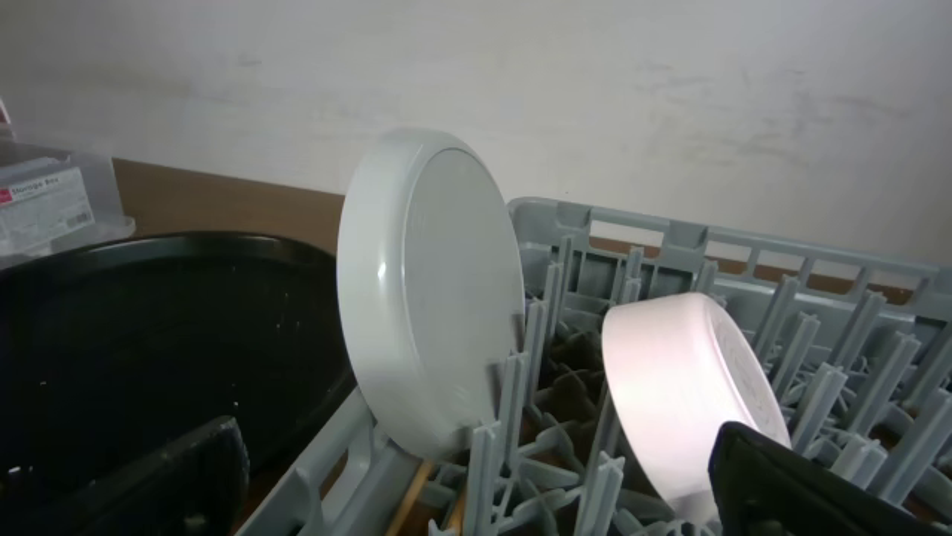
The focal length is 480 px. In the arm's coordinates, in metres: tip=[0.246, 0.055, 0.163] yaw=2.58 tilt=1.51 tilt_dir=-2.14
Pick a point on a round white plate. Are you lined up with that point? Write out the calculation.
Round white plate: pixel (427, 247)
Spot straight below the gripper: below the picture
Error right in the picture ≈ -0.020 m
Error up in the picture ≈ 0.133 m
Picture right, in the arm's axes = (cos(yaw), sin(yaw)) = (cos(2.58), sin(2.58)) = (-0.846, 0.533)
Picture up, in the arm's axes = (-sin(yaw), cos(yaw)) = (-0.533, -0.846)
Move = error right × picture right + error up × picture up = -0.020 × (-0.846, 0.533) + 0.133 × (-0.533, -0.846) = (-0.054, -0.123) m
Goal = tip + move = (0.246, 0.055) + (-0.054, -0.123) = (0.192, -0.068) m
Distance to move = √((-0.054)² + (-0.123)²) = 0.134 m
Lined up (within 0.02 m)? 0.134 ≥ 0.02, so no
